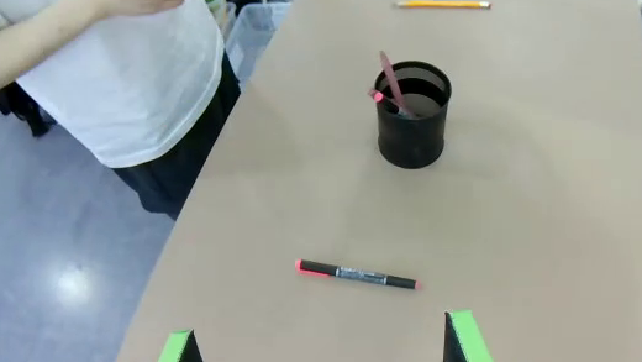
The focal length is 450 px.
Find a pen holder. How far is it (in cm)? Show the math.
Position in the image: (409, 140)
Edges: (404, 167), (419, 61)
Apparent size = √((419 − 404)² + (167 − 61)²) = 107 px
True size ≈ 12.5 cm
Depth = focal length × true size / apparent size = 450 × 12.5 / 107 = 52.6 cm
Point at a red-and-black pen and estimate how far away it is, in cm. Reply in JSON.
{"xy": [308, 267], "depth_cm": 49.1}
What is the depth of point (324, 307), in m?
0.477
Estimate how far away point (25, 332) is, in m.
1.591
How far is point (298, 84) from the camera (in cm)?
61.8
